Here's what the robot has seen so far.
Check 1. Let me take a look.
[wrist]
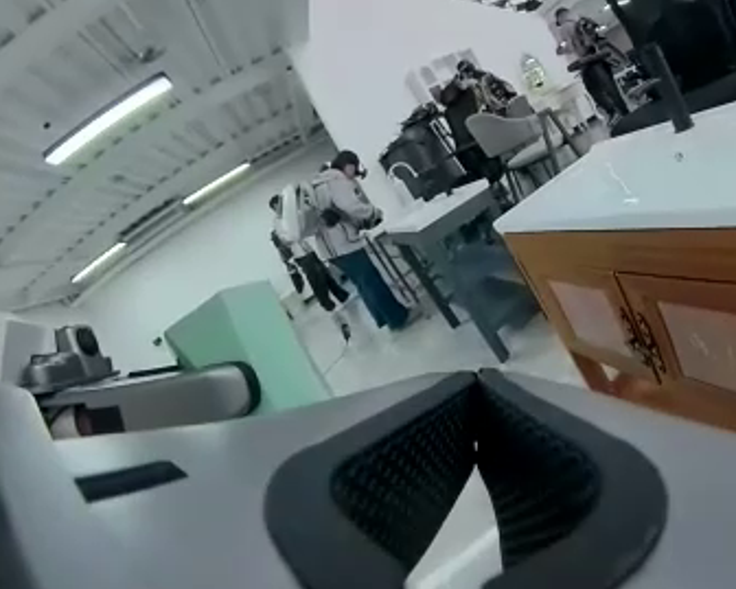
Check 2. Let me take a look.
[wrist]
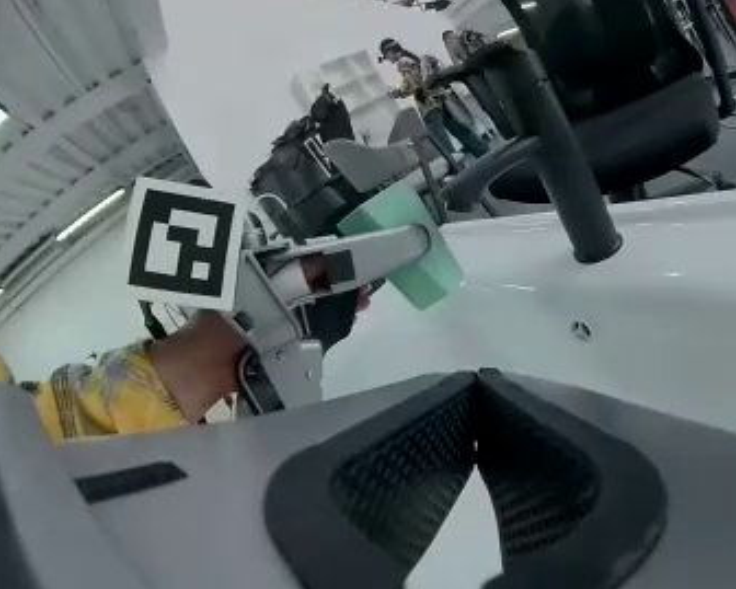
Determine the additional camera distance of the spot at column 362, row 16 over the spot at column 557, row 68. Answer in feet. By about 8.4 feet.
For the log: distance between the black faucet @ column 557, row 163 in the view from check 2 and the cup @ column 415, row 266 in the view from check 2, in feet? Roughly 0.4 feet.
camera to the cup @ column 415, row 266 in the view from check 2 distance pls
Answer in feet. Somewhere near 0.8 feet.
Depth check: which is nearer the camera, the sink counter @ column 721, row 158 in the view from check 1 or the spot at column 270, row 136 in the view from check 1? The sink counter @ column 721, row 158 in the view from check 1.
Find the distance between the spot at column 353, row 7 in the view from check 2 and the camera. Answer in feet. Somewhere near 10.4 feet.
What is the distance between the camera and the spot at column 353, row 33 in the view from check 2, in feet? Roughly 10.5 feet.
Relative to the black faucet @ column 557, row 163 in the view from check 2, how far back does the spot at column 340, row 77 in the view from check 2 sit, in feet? 9.7 feet more distance.
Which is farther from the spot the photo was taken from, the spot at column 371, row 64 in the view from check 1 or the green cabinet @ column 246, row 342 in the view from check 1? My answer is the spot at column 371, row 64 in the view from check 1.
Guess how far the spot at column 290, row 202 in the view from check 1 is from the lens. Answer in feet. I'd estimate 7.6 feet.
